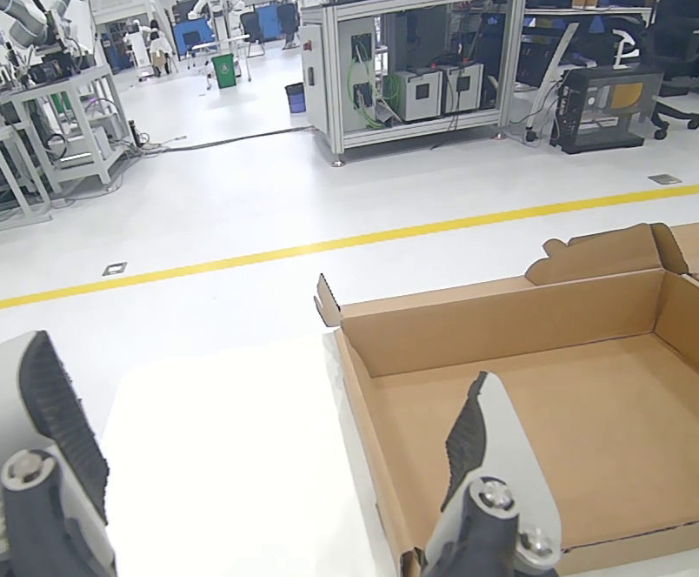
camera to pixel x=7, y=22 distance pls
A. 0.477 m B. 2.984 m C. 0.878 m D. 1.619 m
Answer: B
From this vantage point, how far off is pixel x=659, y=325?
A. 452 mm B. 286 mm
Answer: A
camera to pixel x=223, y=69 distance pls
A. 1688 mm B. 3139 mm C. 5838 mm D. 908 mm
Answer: C
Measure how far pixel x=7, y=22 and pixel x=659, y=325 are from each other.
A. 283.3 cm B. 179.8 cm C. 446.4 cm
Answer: C
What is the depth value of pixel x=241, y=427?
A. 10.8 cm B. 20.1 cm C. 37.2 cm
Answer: C
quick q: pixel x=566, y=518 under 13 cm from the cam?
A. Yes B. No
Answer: B
